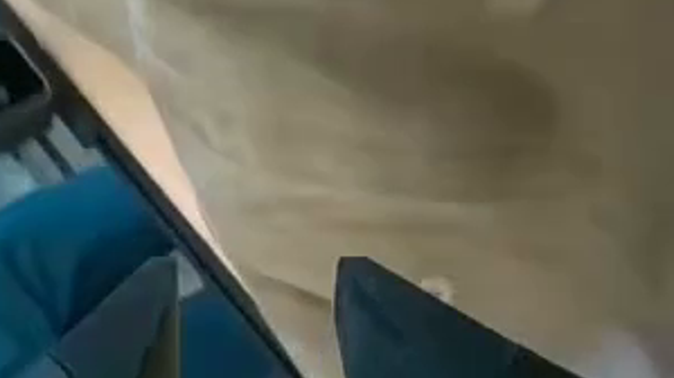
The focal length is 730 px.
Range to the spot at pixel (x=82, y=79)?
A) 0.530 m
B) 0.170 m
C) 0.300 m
C
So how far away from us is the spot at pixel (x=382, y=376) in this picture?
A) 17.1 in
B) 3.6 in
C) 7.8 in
B
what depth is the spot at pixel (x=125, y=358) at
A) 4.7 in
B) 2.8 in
B
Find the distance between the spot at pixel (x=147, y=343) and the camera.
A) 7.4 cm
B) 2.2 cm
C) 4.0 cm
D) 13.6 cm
A
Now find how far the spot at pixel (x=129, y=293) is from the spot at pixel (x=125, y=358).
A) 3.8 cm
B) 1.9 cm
B
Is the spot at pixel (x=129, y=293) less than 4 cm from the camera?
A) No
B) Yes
A
